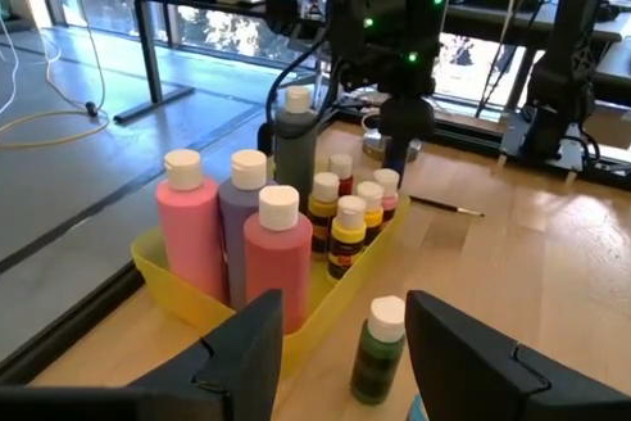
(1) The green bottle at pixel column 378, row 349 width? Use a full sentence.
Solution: The real-world width of the green bottle at pixel column 378, row 349 is close to 32 millimetres.
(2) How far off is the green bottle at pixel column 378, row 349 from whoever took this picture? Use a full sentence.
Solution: The green bottle at pixel column 378, row 349 has a depth from the camera of 299 millimetres.
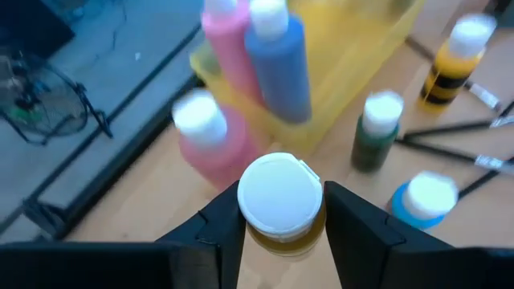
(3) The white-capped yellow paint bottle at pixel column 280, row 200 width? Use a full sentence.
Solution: The real-world width of the white-capped yellow paint bottle at pixel column 280, row 200 is close to 27 millimetres.
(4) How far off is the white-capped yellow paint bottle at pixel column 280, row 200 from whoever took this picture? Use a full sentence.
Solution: The white-capped yellow paint bottle at pixel column 280, row 200 has a depth from the camera of 83 millimetres.
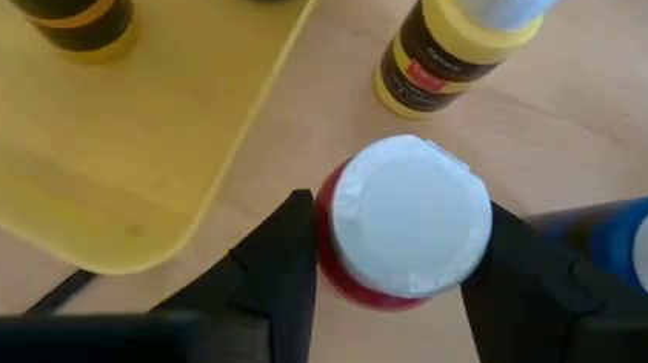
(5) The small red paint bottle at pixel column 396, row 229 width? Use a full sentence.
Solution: The real-world width of the small red paint bottle at pixel column 396, row 229 is close to 33 millimetres.
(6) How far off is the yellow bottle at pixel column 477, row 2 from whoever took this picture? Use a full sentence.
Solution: The yellow bottle at pixel column 477, row 2 has a depth from the camera of 128 millimetres.
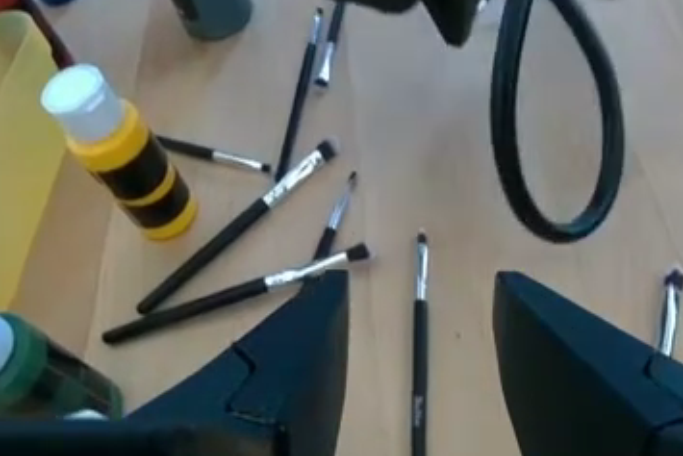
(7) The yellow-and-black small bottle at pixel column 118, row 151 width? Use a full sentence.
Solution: The real-world width of the yellow-and-black small bottle at pixel column 118, row 151 is close to 31 millimetres.
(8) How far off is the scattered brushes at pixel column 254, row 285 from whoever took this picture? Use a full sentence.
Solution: The scattered brushes at pixel column 254, row 285 has a depth from the camera of 295 millimetres.
